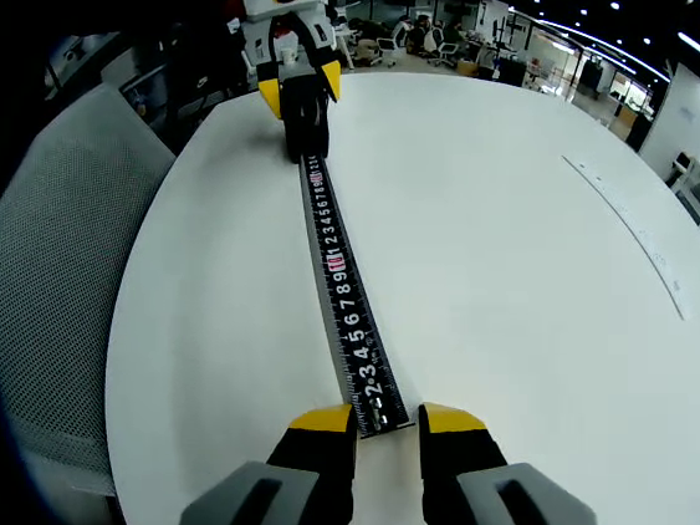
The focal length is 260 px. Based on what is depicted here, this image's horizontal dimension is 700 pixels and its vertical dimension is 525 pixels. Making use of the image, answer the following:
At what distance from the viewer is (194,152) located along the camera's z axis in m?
0.327

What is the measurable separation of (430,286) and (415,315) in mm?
23

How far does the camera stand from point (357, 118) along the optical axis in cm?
32.9

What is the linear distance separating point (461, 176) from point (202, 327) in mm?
262

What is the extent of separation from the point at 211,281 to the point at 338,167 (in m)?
0.159

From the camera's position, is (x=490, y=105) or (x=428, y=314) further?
(x=490, y=105)

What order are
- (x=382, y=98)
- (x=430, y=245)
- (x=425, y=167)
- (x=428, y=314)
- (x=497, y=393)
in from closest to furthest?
(x=497, y=393) → (x=428, y=314) → (x=430, y=245) → (x=425, y=167) → (x=382, y=98)

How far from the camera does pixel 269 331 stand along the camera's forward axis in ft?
0.499

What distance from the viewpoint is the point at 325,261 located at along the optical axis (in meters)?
0.168

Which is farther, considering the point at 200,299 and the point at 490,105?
the point at 490,105

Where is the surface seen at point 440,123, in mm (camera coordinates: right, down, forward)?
(121, -198, 319)

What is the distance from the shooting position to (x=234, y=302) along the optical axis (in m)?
0.166

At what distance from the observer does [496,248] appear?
181mm

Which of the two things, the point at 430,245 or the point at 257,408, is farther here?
the point at 430,245

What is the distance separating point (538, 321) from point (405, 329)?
0.095 meters

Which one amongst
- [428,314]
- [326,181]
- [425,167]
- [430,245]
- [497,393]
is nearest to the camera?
[497,393]

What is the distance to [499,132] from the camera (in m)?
0.315

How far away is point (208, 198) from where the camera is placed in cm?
24.2

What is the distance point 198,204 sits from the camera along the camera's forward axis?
0.238m

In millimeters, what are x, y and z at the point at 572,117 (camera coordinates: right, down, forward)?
(621, -446, 470)

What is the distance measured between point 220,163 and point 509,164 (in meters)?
0.349

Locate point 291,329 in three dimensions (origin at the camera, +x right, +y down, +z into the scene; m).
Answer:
(-0.036, 0.039, 0.153)

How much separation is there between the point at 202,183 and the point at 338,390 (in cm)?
26.7
